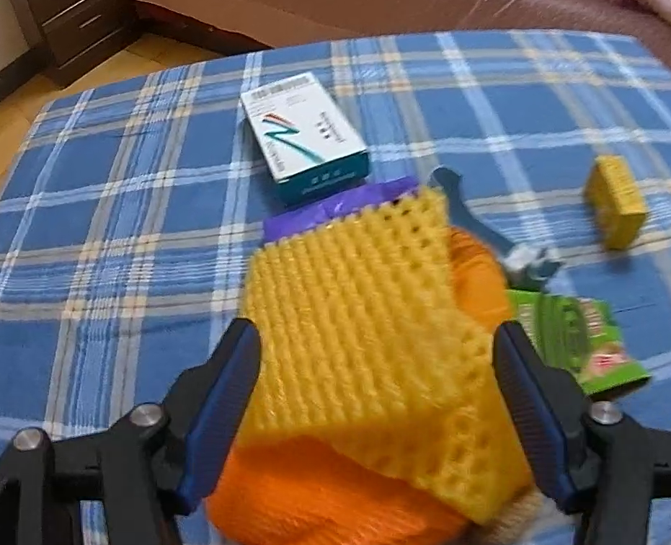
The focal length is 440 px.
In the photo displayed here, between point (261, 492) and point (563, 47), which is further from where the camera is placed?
point (563, 47)

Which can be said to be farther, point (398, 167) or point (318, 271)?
point (398, 167)

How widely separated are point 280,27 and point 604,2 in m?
0.806

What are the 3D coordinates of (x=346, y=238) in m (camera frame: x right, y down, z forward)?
(0.004, -0.011, 0.146)

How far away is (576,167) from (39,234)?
0.327 metres

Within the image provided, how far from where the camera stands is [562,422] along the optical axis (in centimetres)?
7.3

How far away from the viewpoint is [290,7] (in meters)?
0.963

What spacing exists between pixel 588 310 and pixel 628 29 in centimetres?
69.8

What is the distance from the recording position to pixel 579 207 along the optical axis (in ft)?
0.682

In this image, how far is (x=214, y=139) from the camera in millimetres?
261

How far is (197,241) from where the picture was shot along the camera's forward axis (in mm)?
218

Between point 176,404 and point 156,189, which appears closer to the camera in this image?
point 176,404

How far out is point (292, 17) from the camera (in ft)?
3.227

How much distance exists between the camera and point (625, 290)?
0.585 feet

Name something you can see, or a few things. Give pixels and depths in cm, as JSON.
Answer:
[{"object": "nightstand", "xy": [61, 3], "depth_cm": 115.3}, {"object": "blue plaid table", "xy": [112, 198], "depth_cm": 24.2}, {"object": "small yellow box", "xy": [618, 201], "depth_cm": 17.7}, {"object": "green packet", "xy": [579, 334], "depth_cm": 16.4}, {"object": "orange bag", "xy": [329, 501], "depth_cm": 11.8}]

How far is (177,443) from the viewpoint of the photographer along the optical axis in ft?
0.246

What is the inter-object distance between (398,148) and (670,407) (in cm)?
19.7

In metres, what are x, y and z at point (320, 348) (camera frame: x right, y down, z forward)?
(-0.005, 0.022, 0.129)
